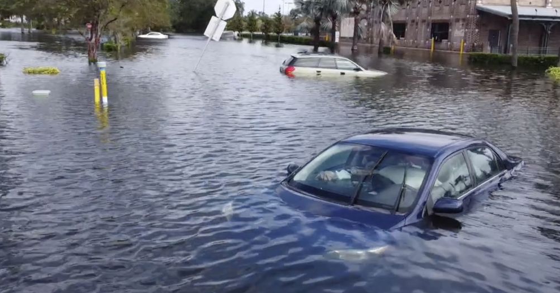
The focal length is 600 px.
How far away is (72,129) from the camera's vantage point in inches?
508

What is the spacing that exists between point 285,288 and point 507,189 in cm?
455

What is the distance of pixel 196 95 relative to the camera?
64.6 ft

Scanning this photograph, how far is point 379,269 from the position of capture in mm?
5656

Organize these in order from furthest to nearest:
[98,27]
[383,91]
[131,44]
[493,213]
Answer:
1. [131,44]
2. [98,27]
3. [383,91]
4. [493,213]

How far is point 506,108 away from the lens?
18.6 meters

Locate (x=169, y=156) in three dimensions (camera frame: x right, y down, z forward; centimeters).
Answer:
(-198, 19, 1067)

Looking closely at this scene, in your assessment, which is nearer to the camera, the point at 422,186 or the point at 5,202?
the point at 422,186

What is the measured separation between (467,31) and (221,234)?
56.1m

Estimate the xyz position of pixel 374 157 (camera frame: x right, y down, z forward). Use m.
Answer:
(1.09, 0.13, 6.97)

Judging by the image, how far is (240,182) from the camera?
9072mm

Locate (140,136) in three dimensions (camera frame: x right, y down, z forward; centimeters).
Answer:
(-292, -22, 1250)

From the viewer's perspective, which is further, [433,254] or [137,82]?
[137,82]

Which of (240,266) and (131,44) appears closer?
(240,266)

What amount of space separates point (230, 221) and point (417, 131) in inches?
107

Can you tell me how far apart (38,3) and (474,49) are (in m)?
40.4

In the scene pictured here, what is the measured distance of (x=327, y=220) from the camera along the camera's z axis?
638 centimetres

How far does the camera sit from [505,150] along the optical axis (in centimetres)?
1203

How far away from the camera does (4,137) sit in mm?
11966

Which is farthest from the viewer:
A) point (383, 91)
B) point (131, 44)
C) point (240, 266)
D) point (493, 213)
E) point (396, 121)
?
point (131, 44)

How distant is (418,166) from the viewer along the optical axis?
6.79 m

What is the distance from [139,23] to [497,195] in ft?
182

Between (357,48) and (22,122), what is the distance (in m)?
56.4
